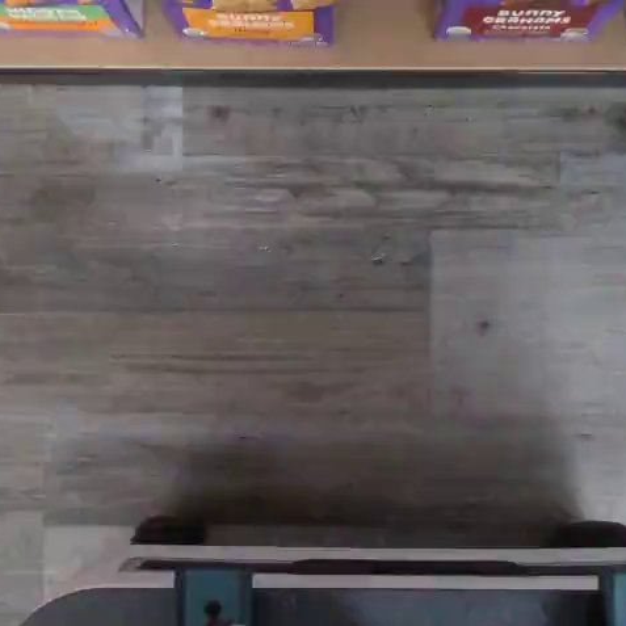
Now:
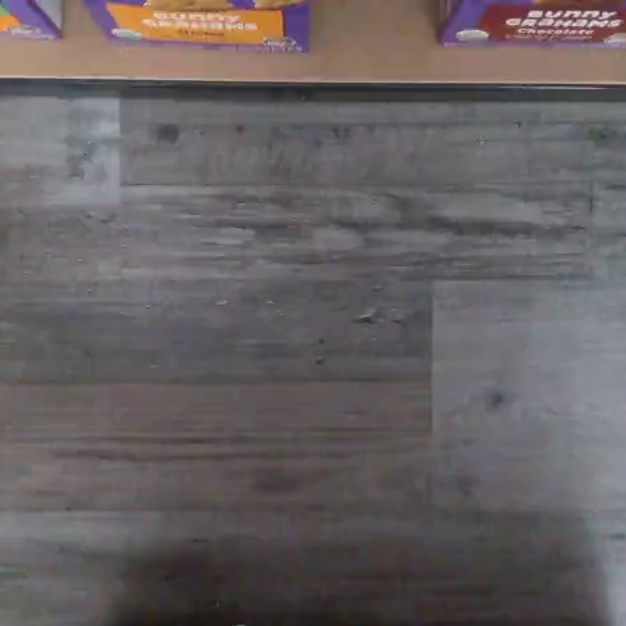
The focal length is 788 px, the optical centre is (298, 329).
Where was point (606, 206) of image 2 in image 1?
[571, 171]
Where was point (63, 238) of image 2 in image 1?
[138, 196]
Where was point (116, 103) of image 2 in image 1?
[180, 89]
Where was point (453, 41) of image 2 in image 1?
[444, 36]
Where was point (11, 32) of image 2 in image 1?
[105, 31]
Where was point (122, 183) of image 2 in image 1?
[184, 153]
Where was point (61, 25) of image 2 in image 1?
[142, 26]
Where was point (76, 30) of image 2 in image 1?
[154, 31]
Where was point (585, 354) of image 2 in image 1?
[555, 289]
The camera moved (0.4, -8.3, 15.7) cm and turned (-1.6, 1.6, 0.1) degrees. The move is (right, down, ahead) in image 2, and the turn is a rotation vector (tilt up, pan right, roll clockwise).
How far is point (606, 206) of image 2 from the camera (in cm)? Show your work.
In image 1: (571, 171)
Lens distortion: small
Corrected for the turn = (571, 171) rotated by (1.6, -1.6, -0.1) degrees = (548, 149)
Parallax in x = 548 - 606 = -58 px
Pixels from centre = 548 - 298 = 250 px
Depth = (focal length × move right - pixels from centre × move ahead) / parallax = (788 × 0.4 - 250 × 15.7) / (-58) = (315.2 - 3925) / (-58) = -3609.8 / (-58) = 62.2 cm
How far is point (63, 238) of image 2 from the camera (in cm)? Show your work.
In image 1: (138, 196)
Lens distortion: small
Corrected for the turn = (138, 196) rotated by (1.6, -1.6, -0.1) degrees = (114, 173)
Parallax in y = 173 - 238 = -65 px
Pixels from centre = 173 - 329 = -156 px
Depth = (focal length × move down - pixels from centre × move ahead) / parallax = (788 × (-8.3) - (-156) × 15.7) / (-65) = (-6540.4 - (-2449.2)) / (-65) = -4091.2 / (-65) = 62.9 cm
